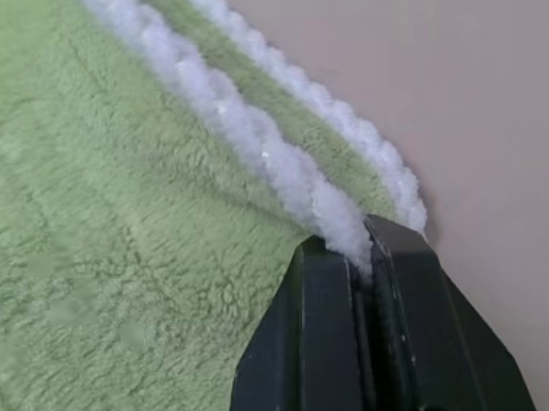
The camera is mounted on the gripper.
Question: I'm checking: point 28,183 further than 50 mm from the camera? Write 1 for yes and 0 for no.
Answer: 1

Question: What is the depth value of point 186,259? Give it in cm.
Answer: 10.1 cm.

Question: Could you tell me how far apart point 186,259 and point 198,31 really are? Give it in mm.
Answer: 53 mm.

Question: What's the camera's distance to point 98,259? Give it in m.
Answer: 0.103 m.

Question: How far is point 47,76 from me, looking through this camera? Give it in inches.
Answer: 4.6 in.

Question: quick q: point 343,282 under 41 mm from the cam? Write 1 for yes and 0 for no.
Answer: 0

